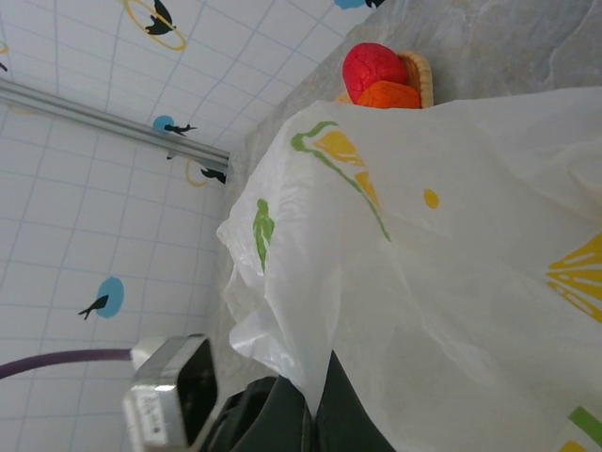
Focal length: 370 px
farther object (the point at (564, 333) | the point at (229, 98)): The point at (229, 98)
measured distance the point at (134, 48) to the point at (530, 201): 64.0 cm
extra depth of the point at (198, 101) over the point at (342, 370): 66.7 cm
